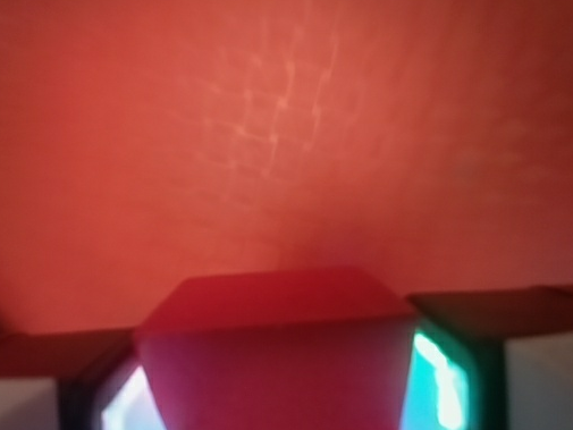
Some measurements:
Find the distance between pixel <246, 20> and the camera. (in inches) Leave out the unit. 3.8
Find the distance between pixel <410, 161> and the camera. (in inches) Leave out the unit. 3.7
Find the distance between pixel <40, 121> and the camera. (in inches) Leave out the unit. 4.1
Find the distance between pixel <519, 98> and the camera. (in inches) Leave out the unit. 3.6
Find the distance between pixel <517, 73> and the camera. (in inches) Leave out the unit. 3.6
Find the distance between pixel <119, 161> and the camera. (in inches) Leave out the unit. 4.0
